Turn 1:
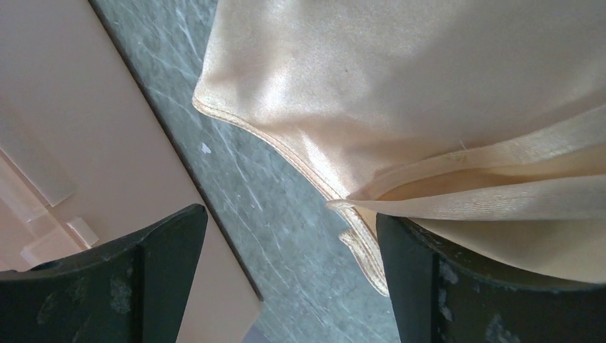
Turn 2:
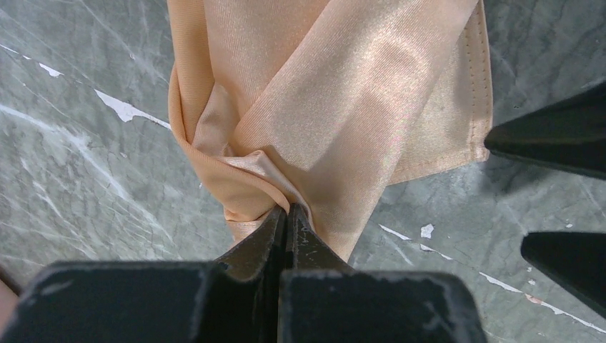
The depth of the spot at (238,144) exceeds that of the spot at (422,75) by 2.2 cm.
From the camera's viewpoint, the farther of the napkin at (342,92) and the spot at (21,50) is the spot at (21,50).
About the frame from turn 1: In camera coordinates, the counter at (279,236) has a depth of 26.5 cm.
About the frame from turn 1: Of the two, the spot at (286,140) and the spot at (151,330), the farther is the spot at (286,140).
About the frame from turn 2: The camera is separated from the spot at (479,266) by 15.6 cm.
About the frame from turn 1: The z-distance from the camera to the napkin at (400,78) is 11.6 cm.
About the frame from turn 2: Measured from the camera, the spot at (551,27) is 10.6 cm away.
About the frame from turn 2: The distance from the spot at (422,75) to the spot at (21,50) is 18.4 cm.
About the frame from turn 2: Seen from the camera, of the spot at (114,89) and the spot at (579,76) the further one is the spot at (114,89).
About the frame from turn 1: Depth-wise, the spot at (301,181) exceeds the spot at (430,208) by 7.7 cm.
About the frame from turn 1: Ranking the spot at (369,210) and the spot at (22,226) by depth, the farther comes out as the spot at (22,226).
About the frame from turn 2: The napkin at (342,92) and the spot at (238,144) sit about 4.9 cm from each other.
